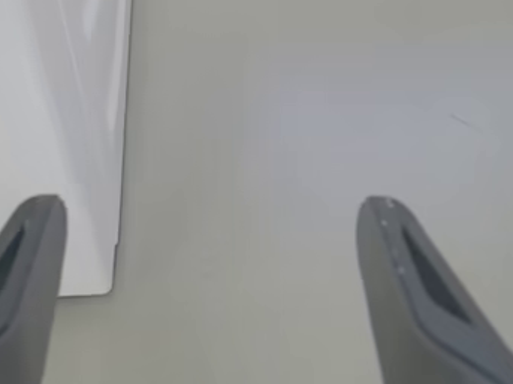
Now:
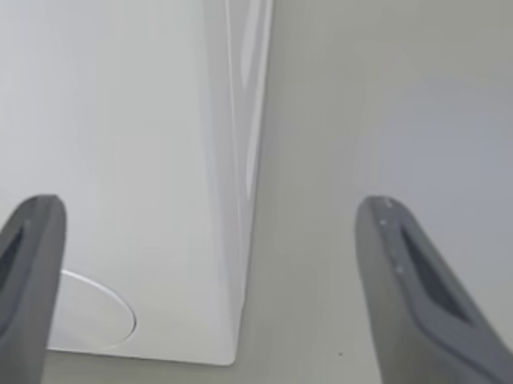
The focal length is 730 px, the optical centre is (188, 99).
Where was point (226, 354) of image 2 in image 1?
[100, 284]
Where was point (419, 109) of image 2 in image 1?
[269, 54]
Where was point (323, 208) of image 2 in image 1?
[185, 149]
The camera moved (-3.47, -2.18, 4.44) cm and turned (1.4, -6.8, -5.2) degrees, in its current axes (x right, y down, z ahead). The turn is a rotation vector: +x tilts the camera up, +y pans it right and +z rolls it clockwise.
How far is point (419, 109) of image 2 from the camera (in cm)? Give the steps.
Match in image 1: (269, 54)
Lens distortion: small
Corrected for the turn = (269, 54) rotated by (-1.4, 6.8, 5.2) degrees = (361, 83)
Parallax in x = 361 − 419 = -58 px
Pixels from centre = 361 − 188 = 173 px
Depth = (focal length × move right − pixels from centre × move ahead) ÷ parallax = (730 × (-3.47) − 173 × 4.44) ÷ (-58) = (-2533.1 − 768.12) ÷ (-58) = -3301.22 ÷ (-58) = 56.9 cm
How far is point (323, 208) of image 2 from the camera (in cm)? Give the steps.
Match in image 1: (185, 149)
Lens distortion: small
Corrected for the turn = (185, 149) rotated by (-1.4, 6.8, 5.2) degrees = (267, 171)
Parallax in x = 267 − 323 = -56 px
Pixels from centre = 267 − 188 = 79 px
Depth = (focal length × move right − pixels from centre × move ahead) ÷ parallax = (730 × (-3.47) − 79 × 4.44) ÷ (-56) = (-2533.1 − 350.76) ÷ (-56) = -2883.86 ÷ (-56) = 51.5 cm
